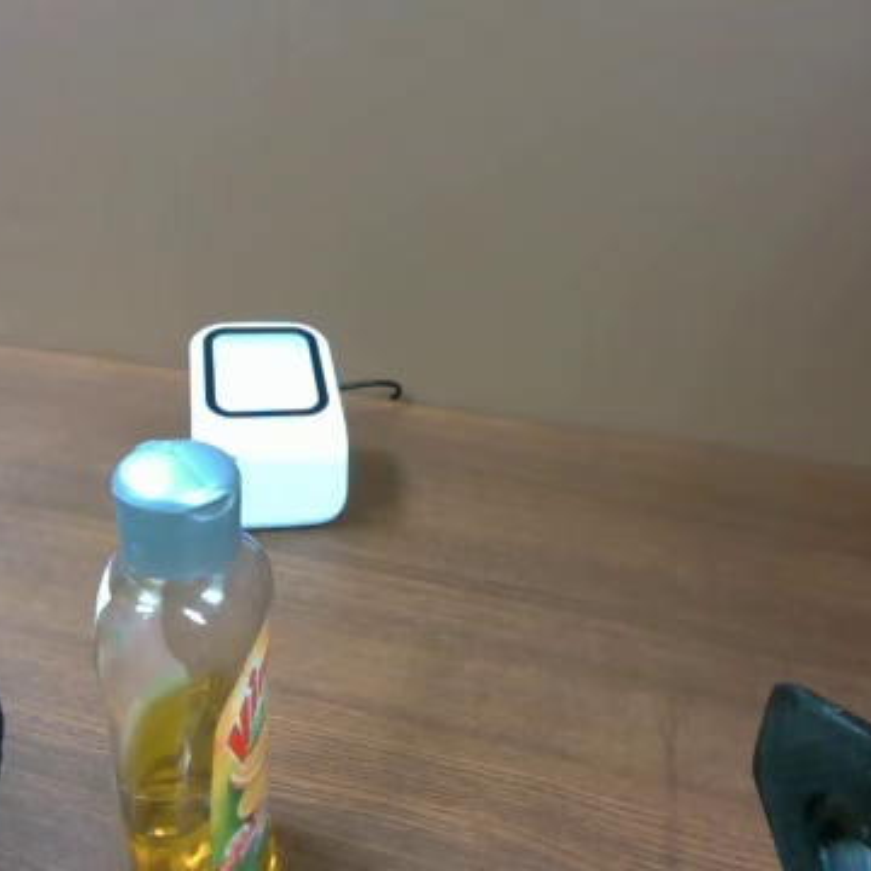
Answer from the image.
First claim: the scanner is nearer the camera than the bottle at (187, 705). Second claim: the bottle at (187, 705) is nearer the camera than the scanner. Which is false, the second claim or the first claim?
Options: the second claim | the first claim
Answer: the first claim
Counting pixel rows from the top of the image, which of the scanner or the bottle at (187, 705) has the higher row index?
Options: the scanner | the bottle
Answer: the bottle
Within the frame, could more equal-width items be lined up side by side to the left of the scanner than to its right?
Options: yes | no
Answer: no
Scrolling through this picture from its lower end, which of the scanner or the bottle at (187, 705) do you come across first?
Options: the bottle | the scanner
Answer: the bottle
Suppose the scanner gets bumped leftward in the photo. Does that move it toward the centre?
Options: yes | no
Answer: no
